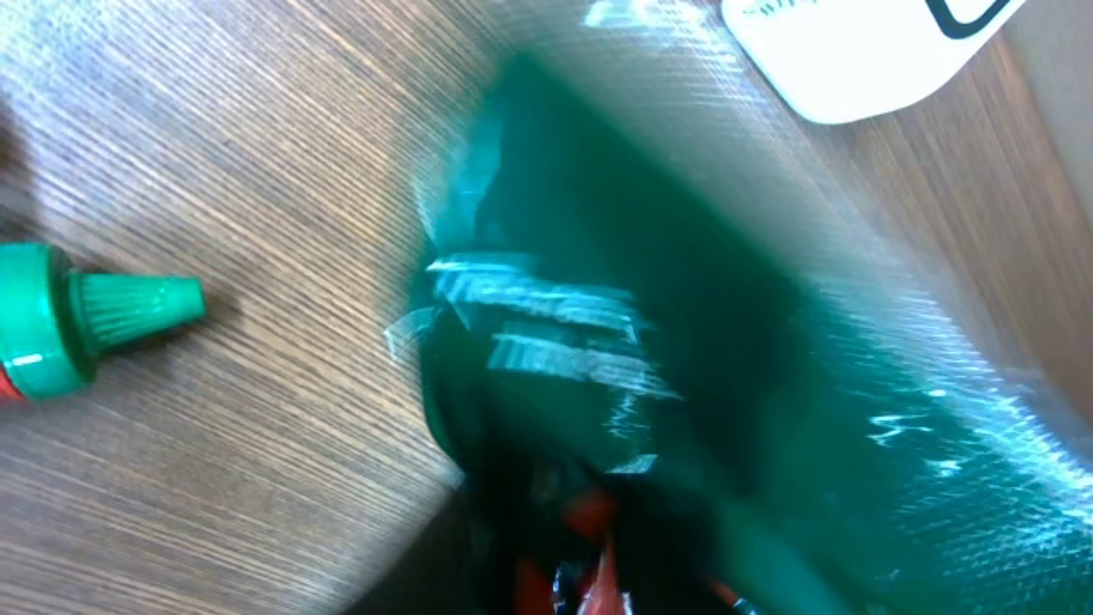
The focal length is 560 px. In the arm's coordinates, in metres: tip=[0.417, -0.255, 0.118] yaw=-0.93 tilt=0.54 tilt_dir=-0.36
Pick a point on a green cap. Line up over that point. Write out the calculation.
Green cap: pixel (74, 313)
Spot straight below the gripper: (390, 343)
Gap right in the picture ≈ -0.085 m
Gap up in the picture ≈ 0.023 m
Picture right, in the arm's axes = (cos(yaw), sin(yaw)) = (cos(-0.93), sin(-0.93)) = (0.598, -0.802)
Picture up, in the arm's axes = (-sin(yaw), cos(yaw)) = (0.802, 0.598)
Move = gap right × picture right + gap up × picture up = -0.085 × (0.598, -0.802) + 0.023 × (0.802, 0.598) = (-0.032, 0.082) m
Goal = tip + move = (0.417, -0.255) + (-0.032, 0.082) = (0.385, -0.173) m
Length of the move = √((-0.032)² + 0.082²) = 0.088 m
Lined up already (within 0.02 m)? 0.088 ≥ 0.02, so no
